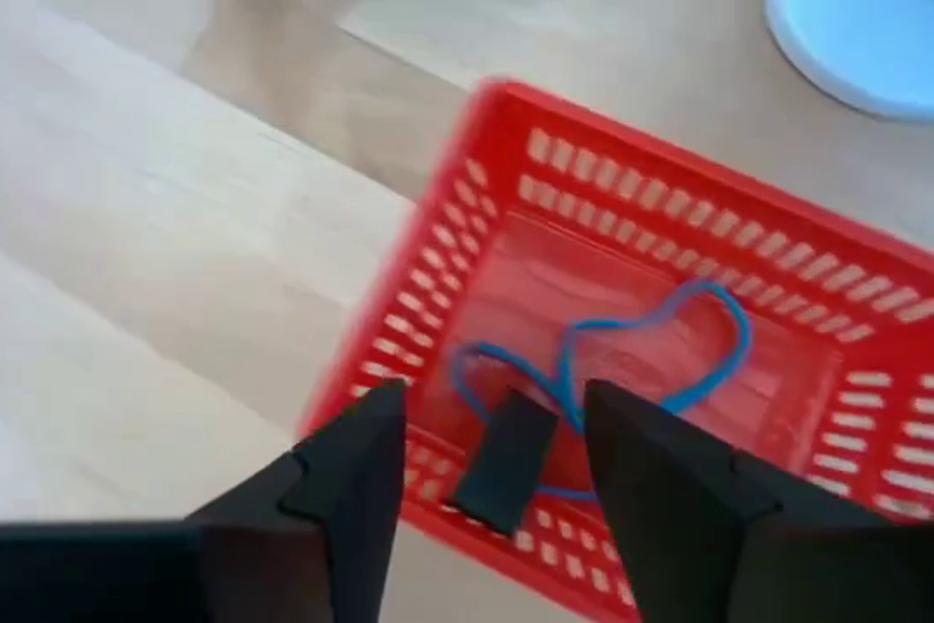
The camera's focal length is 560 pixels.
claw alignment to the black clip near column 507, row 466: right: 0.5 centimeters / down: 3.9 centimeters
the black clip near column 507, row 466 along-axis distance ahead of gripper: 3.4 centimeters
remaining end effector advance to the red basket near column 415, row 312: 5.7 centimeters
the red basket near column 415, row 312 L/R of the jaws: left
